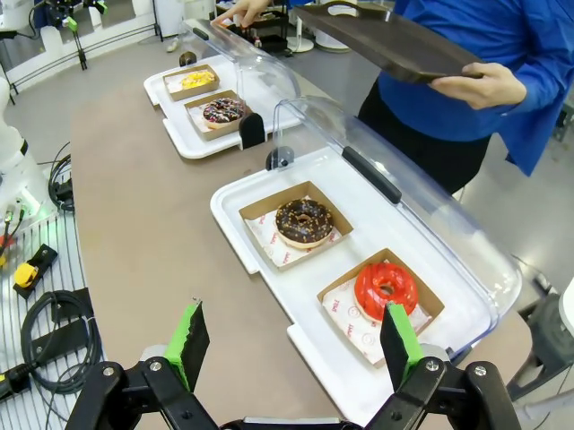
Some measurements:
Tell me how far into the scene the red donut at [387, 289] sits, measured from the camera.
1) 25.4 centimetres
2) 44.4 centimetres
2
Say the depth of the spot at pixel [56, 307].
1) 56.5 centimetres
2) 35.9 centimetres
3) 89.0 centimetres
1
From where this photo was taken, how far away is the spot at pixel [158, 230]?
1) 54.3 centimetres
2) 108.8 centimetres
1
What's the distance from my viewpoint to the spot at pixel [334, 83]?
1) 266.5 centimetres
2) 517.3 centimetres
1
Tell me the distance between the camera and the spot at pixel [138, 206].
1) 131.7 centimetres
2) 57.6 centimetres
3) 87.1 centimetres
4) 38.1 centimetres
2
